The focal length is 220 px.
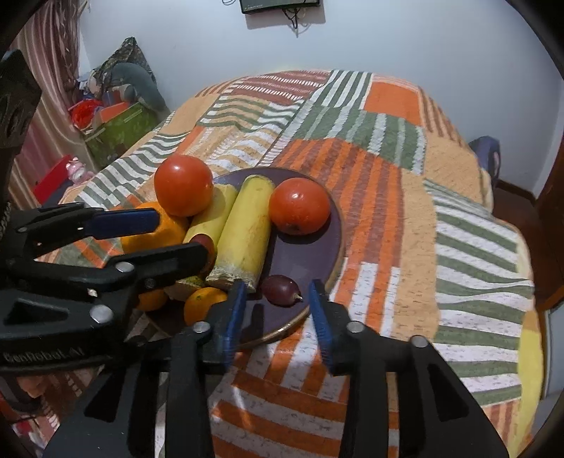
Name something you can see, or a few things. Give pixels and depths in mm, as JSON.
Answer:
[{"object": "dark purple plate", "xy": [310, 254], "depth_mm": 160}, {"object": "green box", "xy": [120, 130], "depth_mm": 1025}]

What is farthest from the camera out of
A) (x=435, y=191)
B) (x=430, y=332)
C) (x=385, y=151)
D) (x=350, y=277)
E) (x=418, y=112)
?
(x=418, y=112)

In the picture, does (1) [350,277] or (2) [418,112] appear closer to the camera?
(1) [350,277]

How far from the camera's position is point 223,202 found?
0.615ft

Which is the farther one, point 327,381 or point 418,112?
point 418,112

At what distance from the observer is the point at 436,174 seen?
9.66 inches

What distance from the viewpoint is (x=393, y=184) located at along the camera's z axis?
0.227 metres

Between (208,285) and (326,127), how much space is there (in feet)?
0.924

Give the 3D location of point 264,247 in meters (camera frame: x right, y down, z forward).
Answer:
(-0.008, 0.010, 0.158)

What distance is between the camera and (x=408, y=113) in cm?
30.9

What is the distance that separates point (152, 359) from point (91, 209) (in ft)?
0.367

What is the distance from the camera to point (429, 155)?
0.253m

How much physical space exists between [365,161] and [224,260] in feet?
0.732

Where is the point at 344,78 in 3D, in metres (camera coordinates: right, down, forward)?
(0.163, -0.371, 0.403)

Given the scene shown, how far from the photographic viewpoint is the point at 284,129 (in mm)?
313

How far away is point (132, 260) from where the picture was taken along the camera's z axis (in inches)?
3.04

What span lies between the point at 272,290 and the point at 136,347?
9.0cm

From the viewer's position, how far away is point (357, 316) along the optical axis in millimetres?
126
